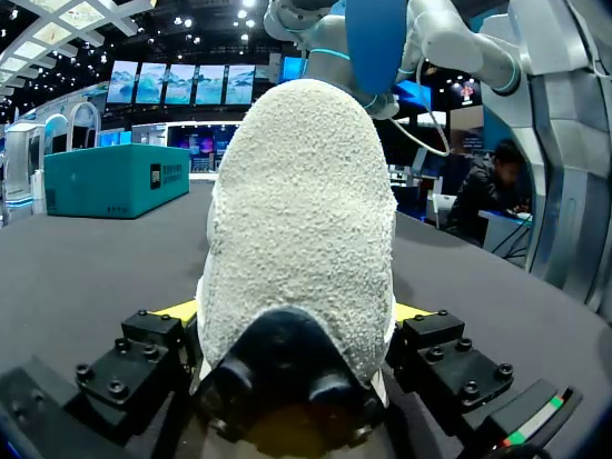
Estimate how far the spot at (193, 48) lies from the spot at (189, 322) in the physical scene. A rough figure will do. 247 inches
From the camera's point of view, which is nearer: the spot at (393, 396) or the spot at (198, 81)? The spot at (393, 396)
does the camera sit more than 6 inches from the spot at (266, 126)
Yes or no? No
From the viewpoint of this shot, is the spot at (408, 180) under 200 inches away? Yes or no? Yes
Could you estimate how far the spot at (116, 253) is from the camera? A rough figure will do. 8 inches
